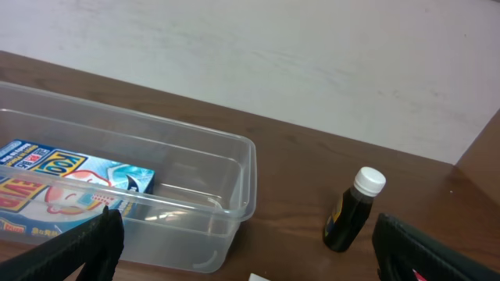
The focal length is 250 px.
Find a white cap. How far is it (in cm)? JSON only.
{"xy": [370, 179], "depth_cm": 27.8}
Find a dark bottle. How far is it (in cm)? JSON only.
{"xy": [346, 221], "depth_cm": 29.8}
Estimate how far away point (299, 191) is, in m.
0.409
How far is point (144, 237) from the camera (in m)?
0.222
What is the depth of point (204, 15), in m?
0.516
